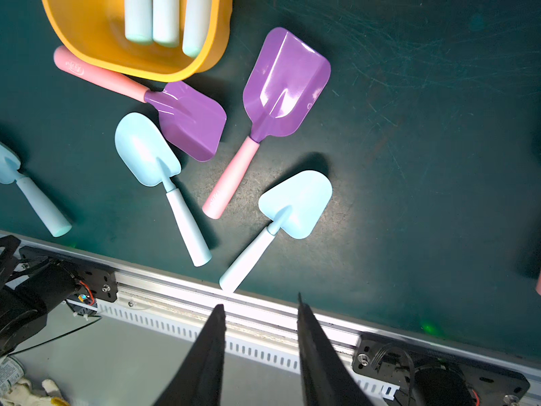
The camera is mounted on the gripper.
Prompt: How far are the tips of the gripper jaws from the light blue shovel at x=293, y=203 in meters? Just the number.
Response: 0.182

Prompt: How far does the arm still need to advance before the fingertips are even with the purple shovel at x=192, y=114 in meters? Just the number.
Response: 0.205

Prompt: Give the vertical distance between the gripper's pointing direction and the yellow box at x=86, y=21 in the hand-mounted camera view. Report lengths in meters.
Response: 0.127 up

